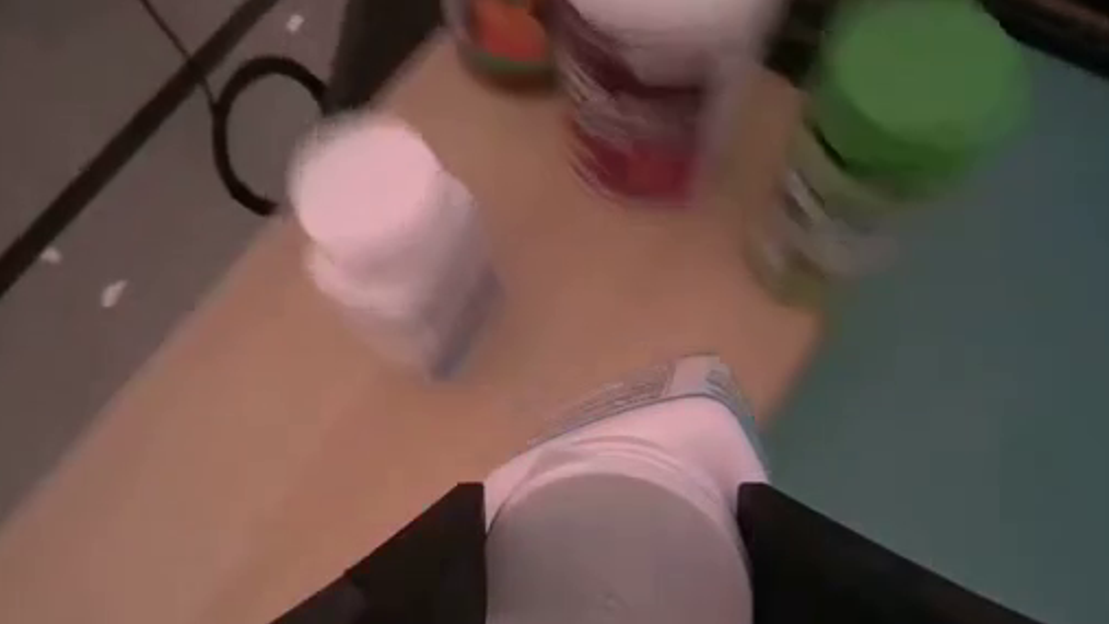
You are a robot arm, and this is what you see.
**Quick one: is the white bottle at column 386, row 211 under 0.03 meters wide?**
No

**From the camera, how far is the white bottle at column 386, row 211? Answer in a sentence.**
The camera is separated from the white bottle at column 386, row 211 by 17.9 centimeters.

